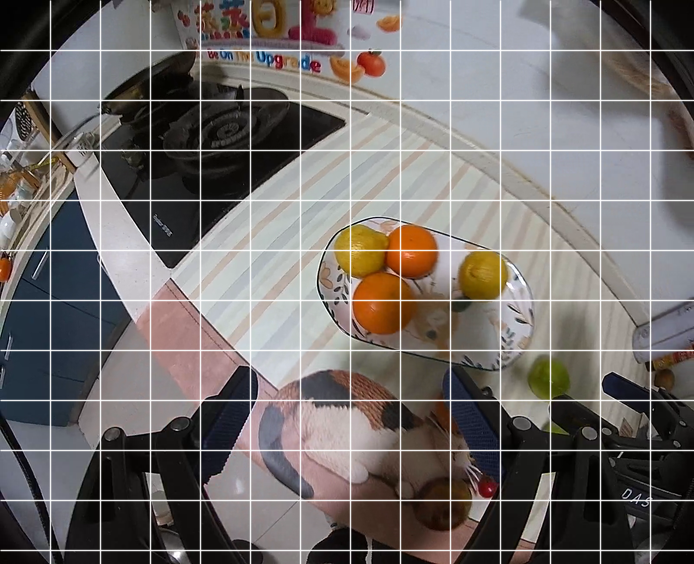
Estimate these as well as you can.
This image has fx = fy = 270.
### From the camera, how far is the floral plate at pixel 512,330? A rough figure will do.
293 mm.

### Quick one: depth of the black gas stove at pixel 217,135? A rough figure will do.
393 mm.

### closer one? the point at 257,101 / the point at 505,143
The point at 505,143.

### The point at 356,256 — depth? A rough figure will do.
266 mm.

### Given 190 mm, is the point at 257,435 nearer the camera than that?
No.

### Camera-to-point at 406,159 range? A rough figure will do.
402 mm.

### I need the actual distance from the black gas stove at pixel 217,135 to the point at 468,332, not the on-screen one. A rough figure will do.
535 mm.

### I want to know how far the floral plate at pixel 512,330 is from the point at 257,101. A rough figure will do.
597 mm.

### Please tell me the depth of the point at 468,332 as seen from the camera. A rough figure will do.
297 mm.

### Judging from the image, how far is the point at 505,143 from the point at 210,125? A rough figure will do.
546 mm.

